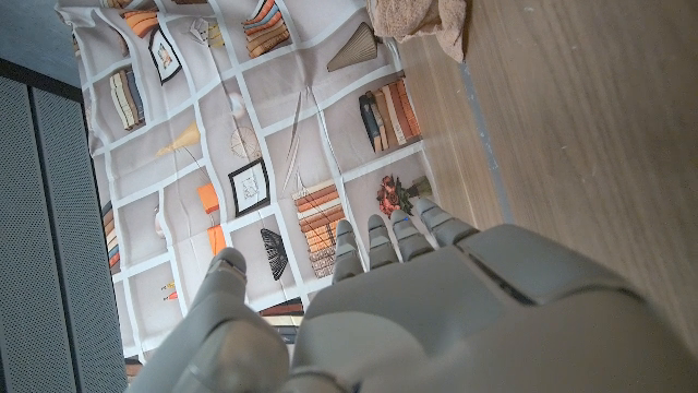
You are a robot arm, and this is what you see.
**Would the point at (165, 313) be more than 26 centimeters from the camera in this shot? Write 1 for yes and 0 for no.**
1

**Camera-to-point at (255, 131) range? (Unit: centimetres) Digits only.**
58.6

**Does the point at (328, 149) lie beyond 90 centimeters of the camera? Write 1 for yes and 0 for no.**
0

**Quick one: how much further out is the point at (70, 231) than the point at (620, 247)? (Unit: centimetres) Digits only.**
98.4

